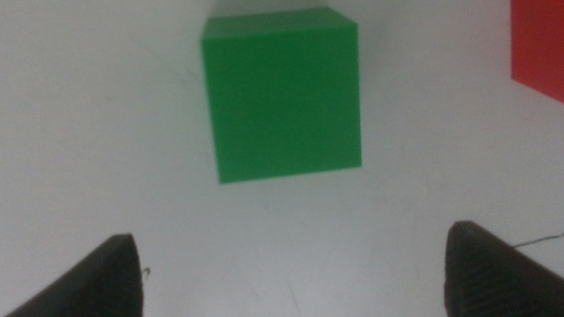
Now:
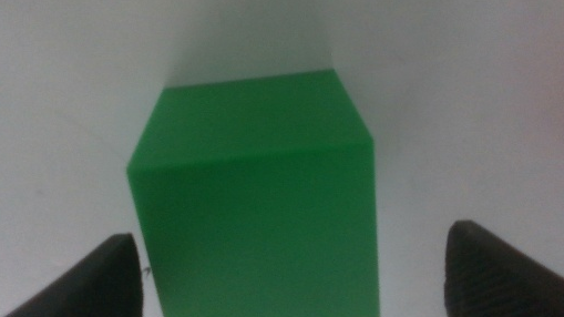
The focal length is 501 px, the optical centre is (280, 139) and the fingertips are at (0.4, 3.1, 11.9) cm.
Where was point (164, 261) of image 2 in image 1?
[221, 105]
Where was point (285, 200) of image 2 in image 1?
[296, 66]
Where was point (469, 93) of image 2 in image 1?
[424, 28]
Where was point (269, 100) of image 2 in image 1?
[284, 19]
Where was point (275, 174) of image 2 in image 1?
[291, 48]
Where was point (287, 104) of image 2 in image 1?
[297, 20]
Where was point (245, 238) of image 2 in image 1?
[269, 93]
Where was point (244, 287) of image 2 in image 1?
[267, 130]
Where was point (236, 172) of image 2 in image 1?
[266, 46]
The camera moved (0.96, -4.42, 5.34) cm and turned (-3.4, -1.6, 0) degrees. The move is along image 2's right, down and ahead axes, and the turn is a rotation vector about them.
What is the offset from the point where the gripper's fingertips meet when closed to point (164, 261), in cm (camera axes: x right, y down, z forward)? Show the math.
In image 1: (221, 105)
Lens distortion: small
Corrected for the turn = (221, 105) rotated by (3.4, 1.6, 0) degrees = (235, 75)
Parallax in y = 75 − 261 = -186 px
Pixels from centre = 75 − 139 = -64 px
Depth = (focal length × move down − pixels from centre × move ahead) / parallax = (501 × (-4.42) − (-64) × 5.34) / (-186) = (-2214.42 − (-341.76)) / (-186) = -1872.66 / (-186) = 10.1 cm
Right of the camera = (x − centre x) × depth / focal length = (164 − 280) × 10.1 / 501 = -2.3 cm
Down from the camera = (y − centre y) × depth / focal length = (261 − 139) × 10.1 / 501 = 2.5 cm
Offset = (right, down, depth) − fingertips = (-2.3, 2.5, 10.1) − (0.4, 3.1, 11.9) = (-2.7, -0.6, -1.8) cm
Between the fingers? maybe
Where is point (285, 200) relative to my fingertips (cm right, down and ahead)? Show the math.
In image 1: (296, 66)
Lens distortion: small
Corrected for the turn = (296, 66) rotated by (3.4, 1.6, 0) degrees = (310, 35)
Parallax in y = 35 − 200 = -165 px
Pixels from centre = 35 − 139 = -104 px
Depth = (focal length × move down − pixels from centre × move ahead) / parallax = (501 × (-4.42) − (-104) × 5.34) / (-165) = (-2214.42 − (-555.36)) / (-165) = -1659.06 / (-165) = 10.1 cm
Right of the camera = (x − centre x) × depth / focal length = (285 − 280) × 10.1 / 501 = 0.1 cm
Down from the camera = (y − centre y) × depth / focal length = (200 − 139) × 10.1 / 501 = 1.2 cm
Offset = (right, down, depth) − fingertips = (0.1, 1.2, 10.1) − (0.4, 3.1, 11.9) = (-0.3, -1.9, -1.8) cm
Between the fingers? no
